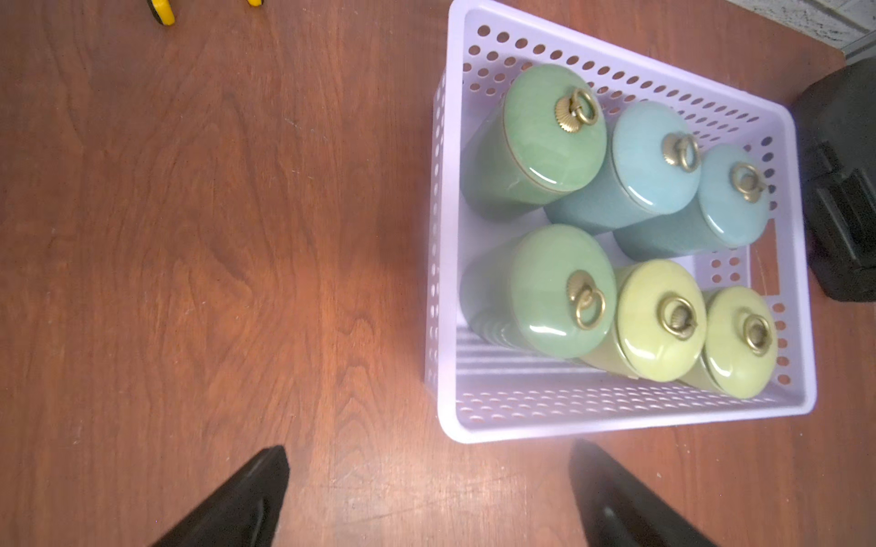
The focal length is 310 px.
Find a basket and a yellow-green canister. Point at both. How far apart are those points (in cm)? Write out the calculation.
Basket: pixel (506, 394), depth ~ 24.3 cm
Yellow-green canister: pixel (734, 367), depth ~ 22.3 cm
Offset across the image ~ 16.4 cm
Depth offset = 24.3 - 22.3 = 2.0 cm
Total distance = sqrt(offset across the image**2 + depth offset**2) = sqrt(16.4**2 + 2.0**2) = 16.5 cm
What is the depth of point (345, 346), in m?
0.232
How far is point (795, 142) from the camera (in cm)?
28.0
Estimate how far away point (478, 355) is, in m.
0.263
